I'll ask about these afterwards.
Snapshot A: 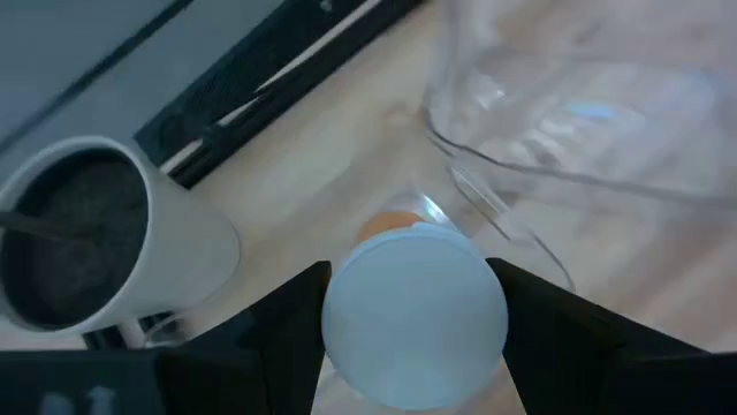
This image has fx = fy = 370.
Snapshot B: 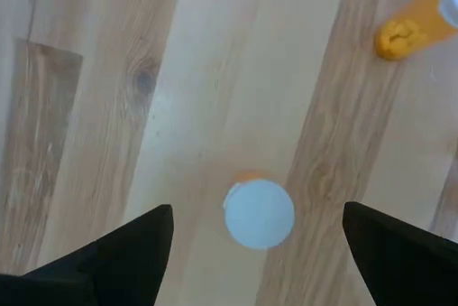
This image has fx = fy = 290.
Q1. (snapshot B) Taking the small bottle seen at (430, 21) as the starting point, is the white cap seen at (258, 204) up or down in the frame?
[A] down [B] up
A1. A

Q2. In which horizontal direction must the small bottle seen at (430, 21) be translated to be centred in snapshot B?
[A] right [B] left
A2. B

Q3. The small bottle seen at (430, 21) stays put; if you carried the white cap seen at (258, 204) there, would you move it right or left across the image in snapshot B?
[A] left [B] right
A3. B

